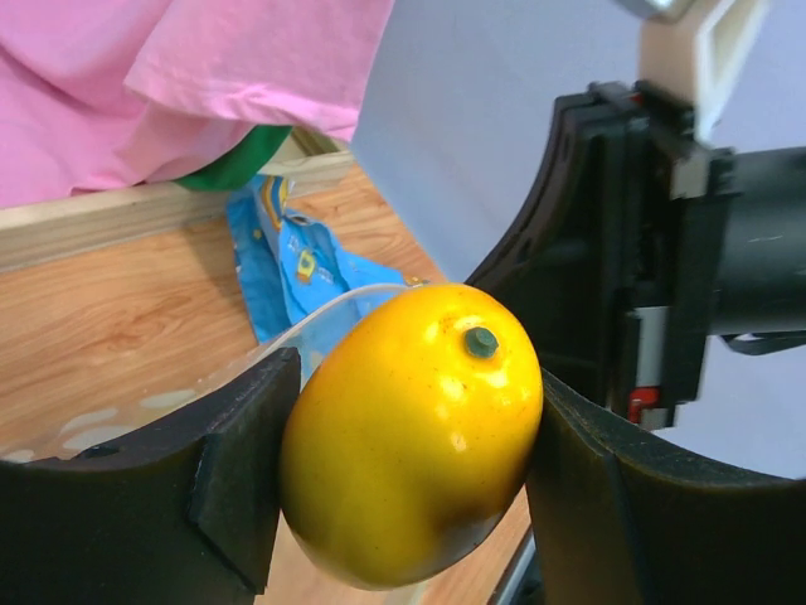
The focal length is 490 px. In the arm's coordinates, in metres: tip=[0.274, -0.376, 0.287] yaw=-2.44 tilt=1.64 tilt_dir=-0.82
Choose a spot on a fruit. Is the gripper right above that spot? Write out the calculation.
Fruit: at (409, 435)
Going straight down, the gripper lands at: (162, 578)
Gap right in the picture ≈ -0.018 m (measured in the arm's xy plane; from this camera angle, the point appears right of the landing spot)
Gap up in the picture ≈ -0.042 m (measured in the arm's xy plane; from this camera angle, the point appears above the landing spot)
Picture right, in the arm's axes = (cos(yaw), sin(yaw)) = (cos(-2.44), sin(-2.44)) = (-0.764, -0.645)
Picture up, in the arm's axes = (-sin(yaw), cos(yaw)) = (0.645, -0.764)
Move = gap right × picture right + gap up × picture up = -0.018 × (-0.764, -0.645) + (-0.042) × (0.645, -0.764) = (-0.013, 0.044) m
New position = tip + move = (0.274, -0.376) + (-0.013, 0.044) = (0.261, -0.332) m
Distance to move = √((-0.013)² + 0.044²) = 0.046 m
Lined up (within 0.02 m)? 0.046 ≥ 0.02, so no
